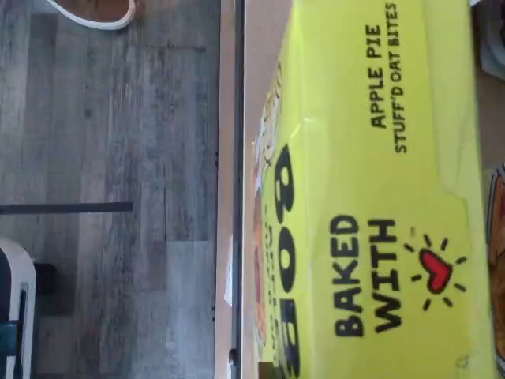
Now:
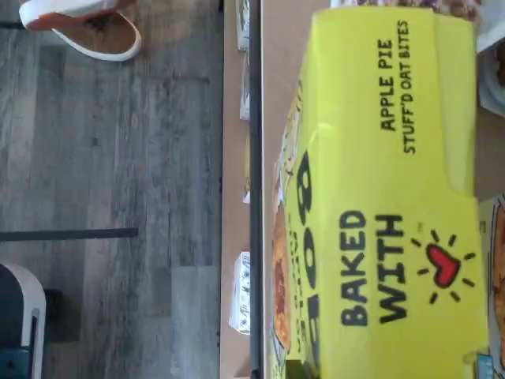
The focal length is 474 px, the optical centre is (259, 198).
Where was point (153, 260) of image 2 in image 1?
[148, 234]
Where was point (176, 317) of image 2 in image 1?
[171, 292]
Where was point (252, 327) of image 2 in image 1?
[233, 305]
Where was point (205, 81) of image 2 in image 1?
[202, 51]
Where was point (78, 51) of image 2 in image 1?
[70, 19]
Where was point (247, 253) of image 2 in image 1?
hidden
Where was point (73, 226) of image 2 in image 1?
[67, 199]
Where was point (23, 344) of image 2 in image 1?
[11, 318]
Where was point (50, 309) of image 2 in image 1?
[41, 283]
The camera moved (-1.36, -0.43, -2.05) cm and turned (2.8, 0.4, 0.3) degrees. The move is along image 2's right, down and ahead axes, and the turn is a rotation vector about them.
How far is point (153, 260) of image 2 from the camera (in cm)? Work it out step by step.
In image 1: (148, 234)
Lens distortion: small
With the camera's turn undone = (148, 234) rotated by (-2.8, -0.4, -0.3) degrees = (144, 258)
Shift in x = 144 − 153 = -9 px, too small to triangulate
Depth ≈ 98.6 cm
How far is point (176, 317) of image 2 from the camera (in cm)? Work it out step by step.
In image 1: (171, 292)
Lens distortion: small
With the camera's turn undone = (171, 292) rotated by (-2.8, -0.4, -0.3) degrees = (167, 317)
Shift in x = 167 − 176 = -9 px, too small to triangulate
Depth ≈ 96.7 cm
